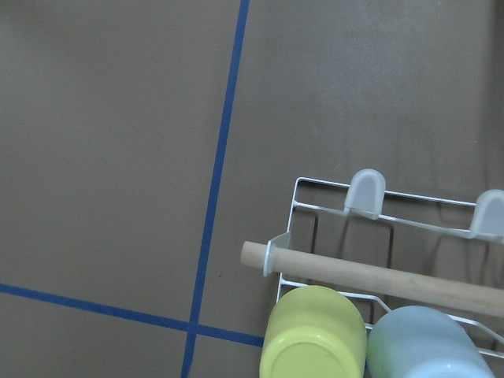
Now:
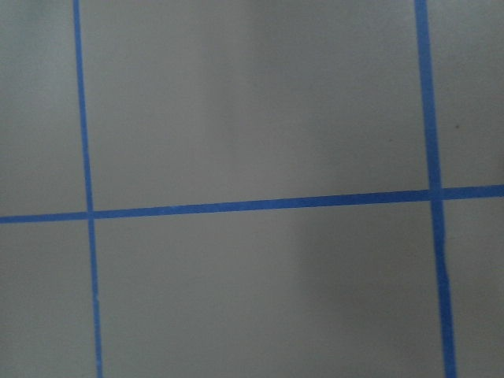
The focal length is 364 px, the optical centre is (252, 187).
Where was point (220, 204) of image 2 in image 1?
[20, 288]
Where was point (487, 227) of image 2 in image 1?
[222, 365]
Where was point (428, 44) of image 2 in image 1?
[216, 202]
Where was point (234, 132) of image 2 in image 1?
[49, 225]
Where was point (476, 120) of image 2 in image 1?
[233, 275]
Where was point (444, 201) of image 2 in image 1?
[197, 335]
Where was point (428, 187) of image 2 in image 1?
[188, 320]
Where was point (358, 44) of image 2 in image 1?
[166, 183]
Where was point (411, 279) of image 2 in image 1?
out of view
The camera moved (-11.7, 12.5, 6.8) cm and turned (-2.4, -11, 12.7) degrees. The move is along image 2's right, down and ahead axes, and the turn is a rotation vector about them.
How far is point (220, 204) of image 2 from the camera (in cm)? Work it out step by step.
In image 1: (20, 288)
Lens distortion: small
Corrected for the turn = (20, 288) rotated by (2.4, 11, -12.7) degrees = (133, 300)
Shift in y = 300 - 204 = 96 px
Pixels from centre = 300 - 187 = 113 px
Depth = (focal length * move down - pixels from centre * move ahead) / shift = (364 * 12.5 - 113 * 6.8) / 96 = (4550 - 768.4) / 96 = 3781.6 / 96 = 39.4 cm
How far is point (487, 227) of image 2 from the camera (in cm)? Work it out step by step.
In image 1: (222, 365)
Lens distortion: small
Corrected for the turn = (222, 365) rotated by (2.4, 11, -12.7) degrees = (330, 343)
Shift in x = 330 - 487 = -157 px
Pixels from centre = 330 - 252 = 78 px
Depth = (focal length * move right - pixels from centre * move ahead) / shift = (364 * (-11.7) - 78 * 6.8) / (-157) = (-4258.8 - 530.4) / (-157) = -4789.2 / (-157) = 30.5 cm
